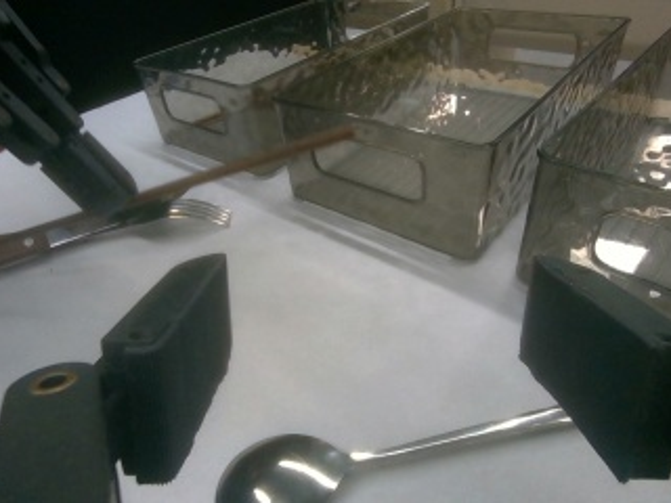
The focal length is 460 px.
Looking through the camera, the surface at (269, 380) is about 22.0 centimetres away.
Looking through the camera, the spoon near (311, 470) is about 18.4 centimetres away.
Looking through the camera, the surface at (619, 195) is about 18.7 centimetres away.
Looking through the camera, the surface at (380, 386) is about 21.1 centimetres away.
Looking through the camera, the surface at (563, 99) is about 28.6 centimetres away.
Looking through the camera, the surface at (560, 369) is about 8.9 centimetres away.
